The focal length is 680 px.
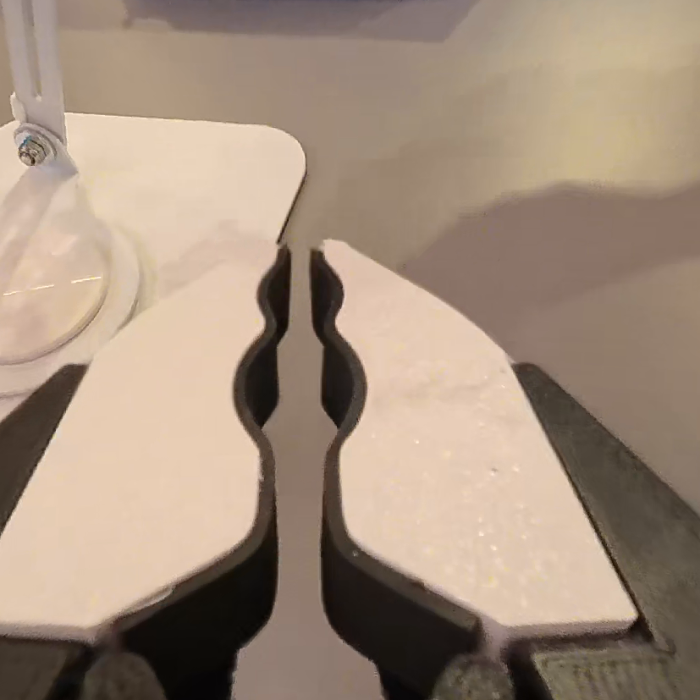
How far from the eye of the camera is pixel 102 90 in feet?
1.109

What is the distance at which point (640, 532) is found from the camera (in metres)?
0.075

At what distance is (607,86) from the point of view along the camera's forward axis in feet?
0.984

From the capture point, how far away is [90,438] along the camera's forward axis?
81 millimetres

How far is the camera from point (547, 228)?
0.845 feet

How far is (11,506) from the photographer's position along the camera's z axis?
0.073 meters

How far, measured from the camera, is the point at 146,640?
65 mm

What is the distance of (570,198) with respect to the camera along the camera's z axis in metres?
0.265

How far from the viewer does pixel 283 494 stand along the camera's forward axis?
0.209 metres
